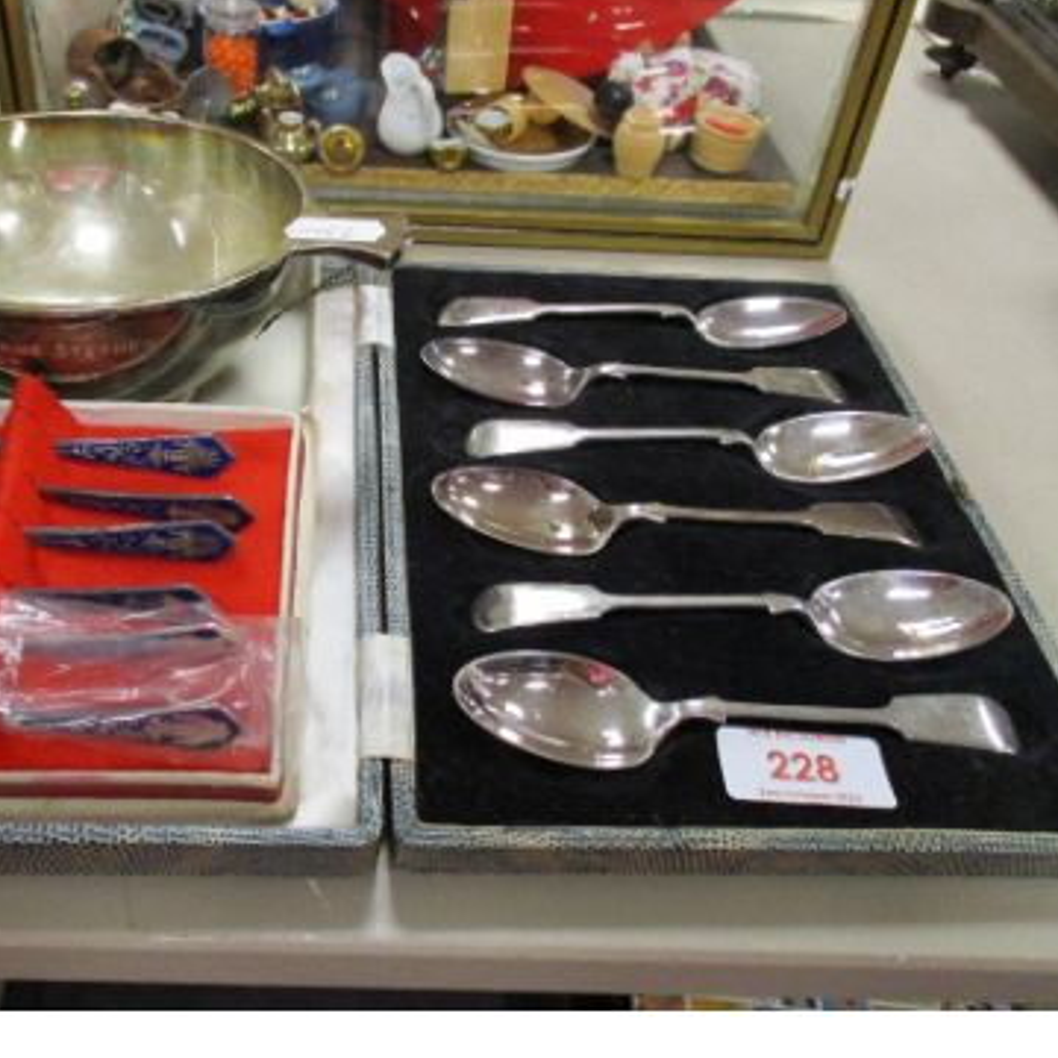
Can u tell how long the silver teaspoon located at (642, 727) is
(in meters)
0.136 metres
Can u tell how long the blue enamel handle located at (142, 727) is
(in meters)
0.053 metres
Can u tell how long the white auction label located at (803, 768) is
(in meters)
0.042 metres
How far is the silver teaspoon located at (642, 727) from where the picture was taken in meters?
0.411 metres
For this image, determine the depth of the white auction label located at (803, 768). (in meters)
0.405 metres
